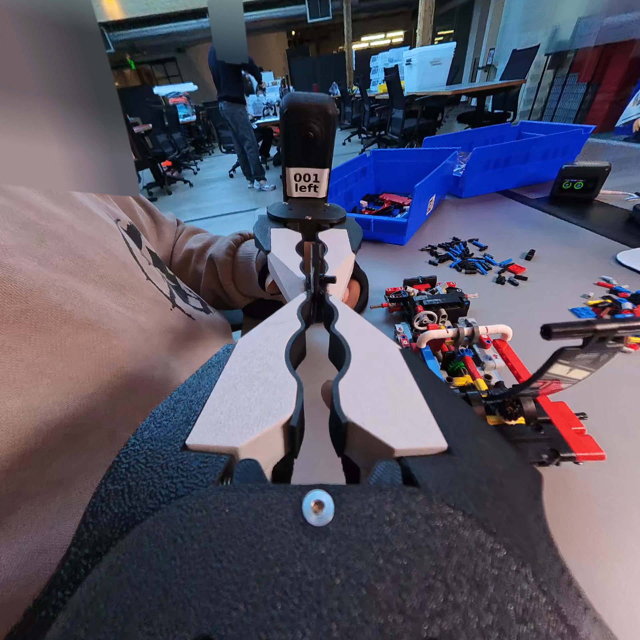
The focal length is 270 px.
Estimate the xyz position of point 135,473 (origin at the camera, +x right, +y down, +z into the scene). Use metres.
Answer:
(-0.040, 0.033, 0.058)

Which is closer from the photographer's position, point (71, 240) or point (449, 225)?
point (71, 240)

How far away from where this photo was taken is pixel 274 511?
0.05m

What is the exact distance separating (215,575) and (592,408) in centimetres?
31.0

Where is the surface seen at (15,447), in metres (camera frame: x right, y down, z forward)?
(-0.132, 0.055, 0.117)

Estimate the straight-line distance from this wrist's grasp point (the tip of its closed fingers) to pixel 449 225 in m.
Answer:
0.48

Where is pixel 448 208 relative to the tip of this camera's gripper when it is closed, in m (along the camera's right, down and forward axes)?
(0.284, -0.232, 0.440)

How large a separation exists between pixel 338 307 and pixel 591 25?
5.86m

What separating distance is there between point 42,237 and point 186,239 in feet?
0.75

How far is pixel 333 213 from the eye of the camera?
24.5 centimetres

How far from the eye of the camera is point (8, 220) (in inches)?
5.98

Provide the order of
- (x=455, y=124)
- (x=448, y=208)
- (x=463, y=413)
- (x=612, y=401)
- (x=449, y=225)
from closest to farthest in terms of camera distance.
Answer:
(x=463, y=413) < (x=612, y=401) < (x=449, y=225) < (x=448, y=208) < (x=455, y=124)

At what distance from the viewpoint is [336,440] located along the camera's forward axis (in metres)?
0.08

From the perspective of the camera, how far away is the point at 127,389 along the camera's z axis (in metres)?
0.17

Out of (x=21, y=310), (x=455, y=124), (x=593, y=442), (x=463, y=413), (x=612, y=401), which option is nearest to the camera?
(x=463, y=413)

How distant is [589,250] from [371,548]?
0.55 metres

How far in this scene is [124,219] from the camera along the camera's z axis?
272 millimetres

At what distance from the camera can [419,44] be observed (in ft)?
14.01

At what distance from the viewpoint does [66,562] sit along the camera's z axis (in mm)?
46

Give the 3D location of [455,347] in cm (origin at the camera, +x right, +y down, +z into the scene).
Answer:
(12.2, 2.5, 24.1)

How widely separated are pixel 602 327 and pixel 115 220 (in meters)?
0.35

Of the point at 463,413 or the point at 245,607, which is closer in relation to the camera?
the point at 245,607

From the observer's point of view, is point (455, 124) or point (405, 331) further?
point (455, 124)

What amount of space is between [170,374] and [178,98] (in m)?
6.64

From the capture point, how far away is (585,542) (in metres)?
0.17

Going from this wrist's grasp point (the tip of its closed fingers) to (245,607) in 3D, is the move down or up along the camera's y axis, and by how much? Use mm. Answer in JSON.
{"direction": "down", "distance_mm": 56}

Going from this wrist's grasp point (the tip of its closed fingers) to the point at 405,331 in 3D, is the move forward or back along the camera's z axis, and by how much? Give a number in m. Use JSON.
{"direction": "forward", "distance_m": 0.155}
